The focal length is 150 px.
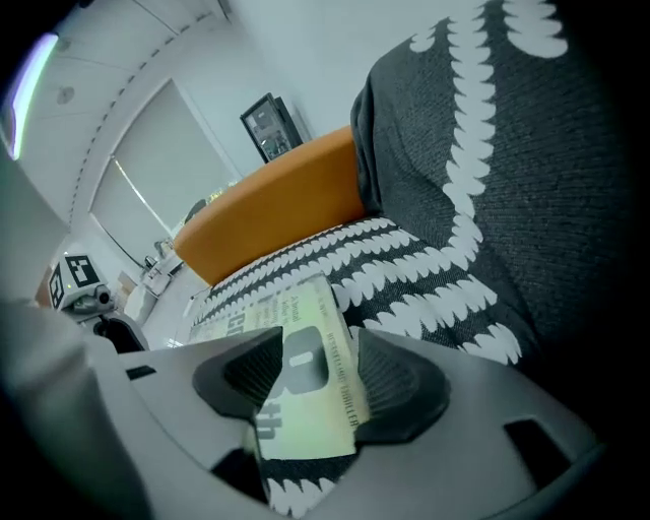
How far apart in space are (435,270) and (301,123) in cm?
165.9

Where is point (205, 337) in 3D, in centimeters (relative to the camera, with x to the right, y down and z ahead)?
(-16.9, 11.6, 17.3)

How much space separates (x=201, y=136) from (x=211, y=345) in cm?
268.2

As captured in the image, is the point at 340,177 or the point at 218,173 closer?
the point at 340,177

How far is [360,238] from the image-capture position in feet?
0.891

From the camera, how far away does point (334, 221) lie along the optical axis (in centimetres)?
35.5

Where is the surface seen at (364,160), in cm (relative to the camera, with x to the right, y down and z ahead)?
(7.8, -18.5, 26.3)

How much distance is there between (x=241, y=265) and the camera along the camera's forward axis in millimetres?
380

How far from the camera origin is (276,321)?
0.513ft

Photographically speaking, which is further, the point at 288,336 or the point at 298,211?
the point at 298,211

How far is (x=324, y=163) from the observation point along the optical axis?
274mm

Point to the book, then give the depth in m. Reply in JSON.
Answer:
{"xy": [305, 377], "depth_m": 0.104}

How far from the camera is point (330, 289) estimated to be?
0.531 feet

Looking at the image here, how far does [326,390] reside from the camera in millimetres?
92

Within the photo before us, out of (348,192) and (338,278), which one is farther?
(348,192)

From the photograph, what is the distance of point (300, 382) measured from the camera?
102 mm

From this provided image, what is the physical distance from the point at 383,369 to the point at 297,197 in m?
0.311

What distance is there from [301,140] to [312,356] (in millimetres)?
1541
